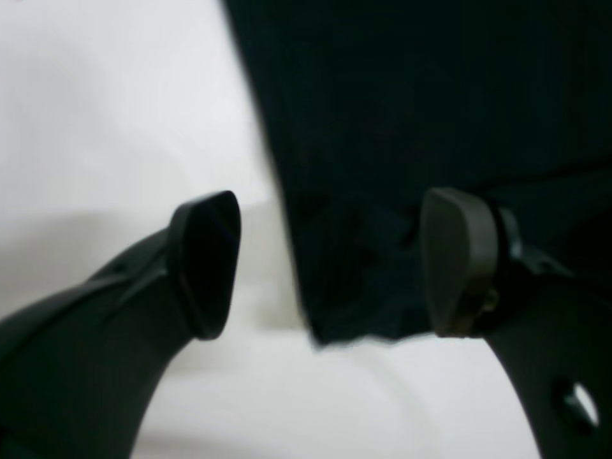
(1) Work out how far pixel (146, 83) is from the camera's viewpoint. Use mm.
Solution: About 200 mm from the camera.
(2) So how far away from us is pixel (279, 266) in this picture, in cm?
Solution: Somewhere near 20.3 cm.
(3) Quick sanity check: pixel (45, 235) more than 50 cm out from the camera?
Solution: no
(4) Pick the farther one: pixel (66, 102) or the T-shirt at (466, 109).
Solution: Pixel (66, 102).
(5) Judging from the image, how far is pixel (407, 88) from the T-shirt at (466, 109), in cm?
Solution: 3.3 cm or so.
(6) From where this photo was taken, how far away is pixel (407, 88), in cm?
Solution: About 18.0 cm.
